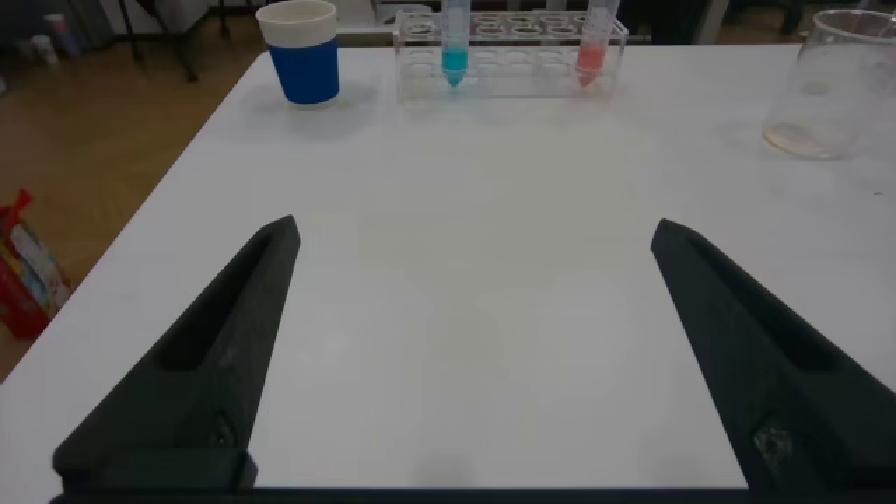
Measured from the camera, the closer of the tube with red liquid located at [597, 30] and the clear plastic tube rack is the tube with red liquid.
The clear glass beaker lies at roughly 35.8 centimetres from the camera.
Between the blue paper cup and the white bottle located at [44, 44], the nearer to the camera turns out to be the blue paper cup.
